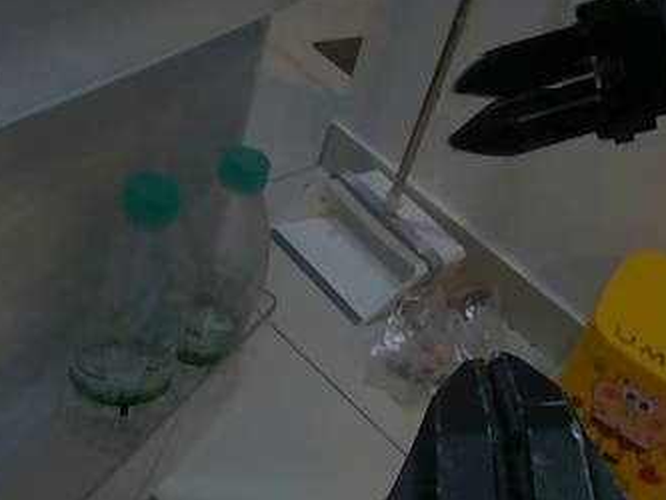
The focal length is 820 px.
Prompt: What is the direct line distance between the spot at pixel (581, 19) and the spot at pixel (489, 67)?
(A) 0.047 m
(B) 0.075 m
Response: A

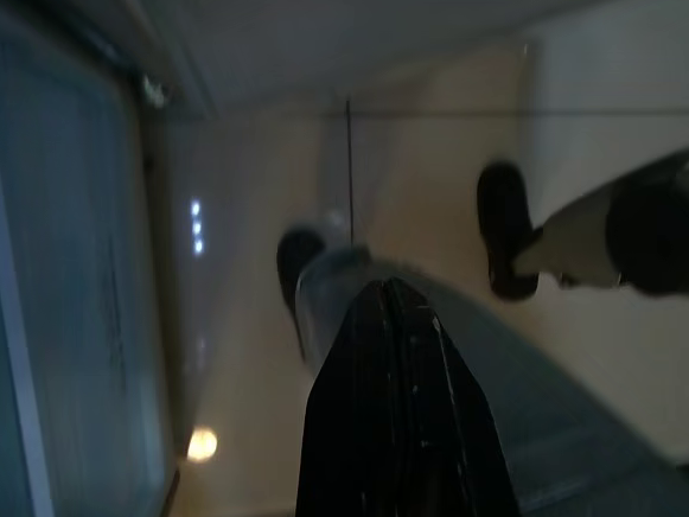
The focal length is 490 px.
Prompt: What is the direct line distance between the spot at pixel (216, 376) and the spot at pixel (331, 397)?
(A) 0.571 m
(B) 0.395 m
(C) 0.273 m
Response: A

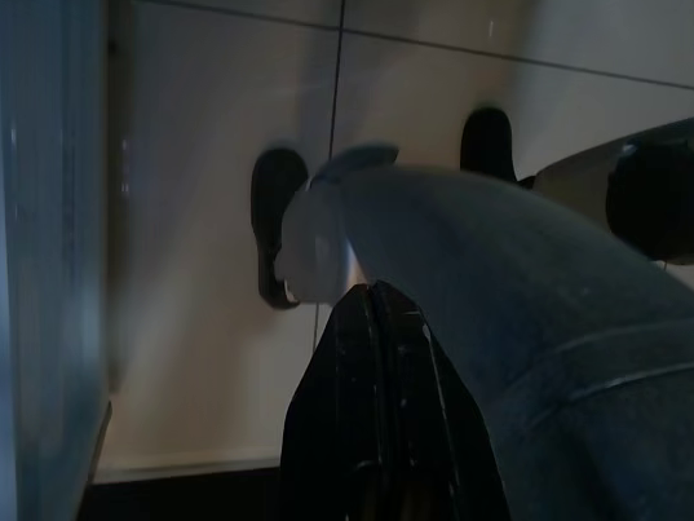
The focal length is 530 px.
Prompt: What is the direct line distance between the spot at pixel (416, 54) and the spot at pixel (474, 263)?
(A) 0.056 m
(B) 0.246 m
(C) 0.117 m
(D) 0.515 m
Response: D

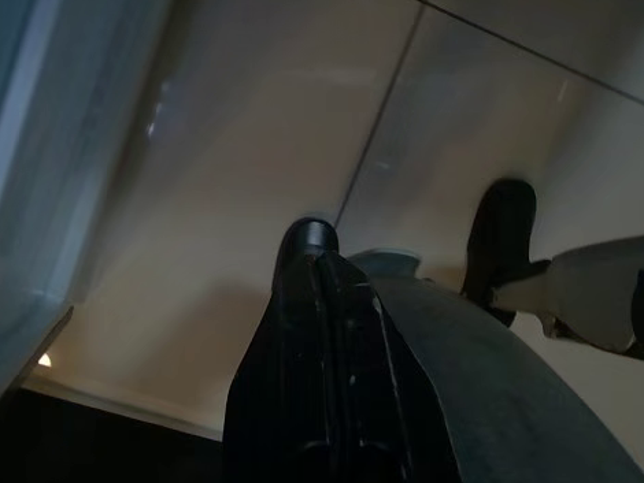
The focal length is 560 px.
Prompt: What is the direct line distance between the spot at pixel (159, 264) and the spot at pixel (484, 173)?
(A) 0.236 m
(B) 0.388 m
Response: B

